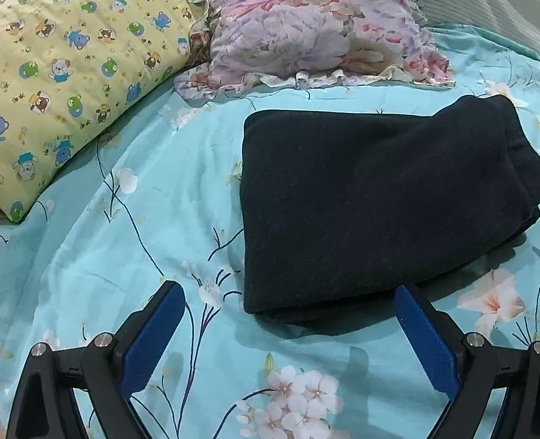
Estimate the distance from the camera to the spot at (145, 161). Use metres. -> 0.289
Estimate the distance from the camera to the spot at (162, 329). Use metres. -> 0.092
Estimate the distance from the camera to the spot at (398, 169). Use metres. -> 0.166
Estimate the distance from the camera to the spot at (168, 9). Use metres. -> 0.322
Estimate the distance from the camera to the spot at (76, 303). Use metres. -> 0.180
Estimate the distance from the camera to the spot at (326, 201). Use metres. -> 0.161
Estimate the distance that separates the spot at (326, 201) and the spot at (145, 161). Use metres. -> 0.231
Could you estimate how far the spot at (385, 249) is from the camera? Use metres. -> 0.140
